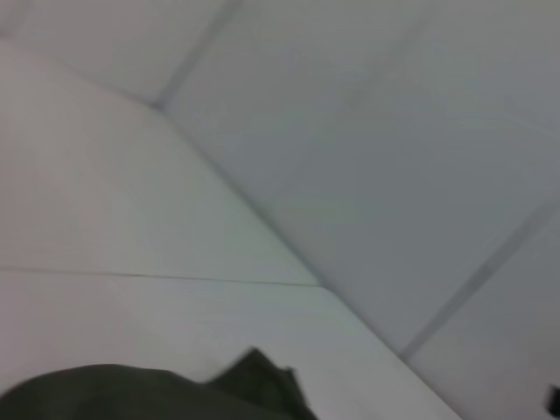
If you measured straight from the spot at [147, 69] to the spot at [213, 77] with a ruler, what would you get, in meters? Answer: 0.137 meters
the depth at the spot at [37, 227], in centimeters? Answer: 50.5 centimeters
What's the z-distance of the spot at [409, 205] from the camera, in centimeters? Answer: 89.3 centimeters
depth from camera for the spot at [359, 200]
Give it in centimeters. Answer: 94.2 centimeters
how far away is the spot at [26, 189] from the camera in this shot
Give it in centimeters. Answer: 55.2 centimeters
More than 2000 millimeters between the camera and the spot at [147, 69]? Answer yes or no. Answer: no
